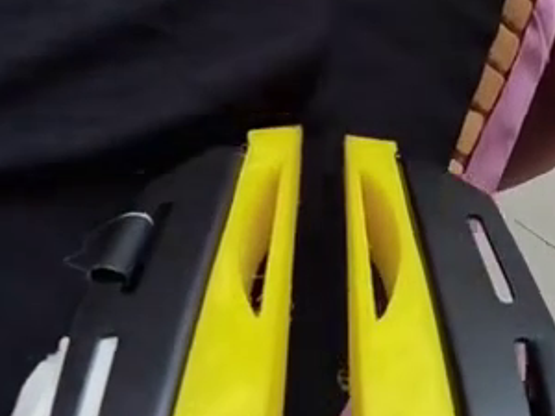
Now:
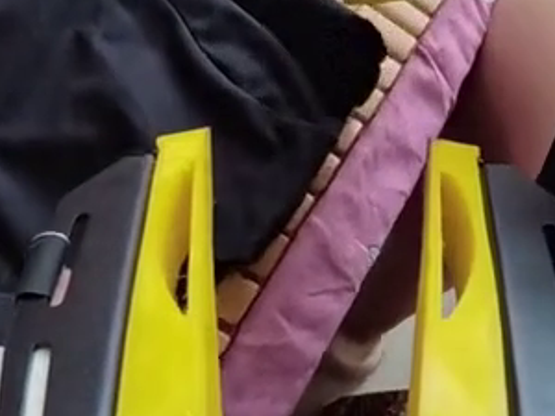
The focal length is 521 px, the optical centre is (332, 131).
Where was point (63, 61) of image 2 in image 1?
[116, 60]
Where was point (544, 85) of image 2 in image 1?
out of view
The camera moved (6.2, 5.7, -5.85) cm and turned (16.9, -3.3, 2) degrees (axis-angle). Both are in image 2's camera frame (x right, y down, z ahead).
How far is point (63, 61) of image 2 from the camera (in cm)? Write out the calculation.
Match in image 1: (116, 60)
Lens distortion: too large to triangulate
Depth: about 21.4 cm
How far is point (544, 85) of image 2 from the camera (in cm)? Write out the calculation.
Match in image 1: out of view, so can't triangulate
Depth: about 30.3 cm
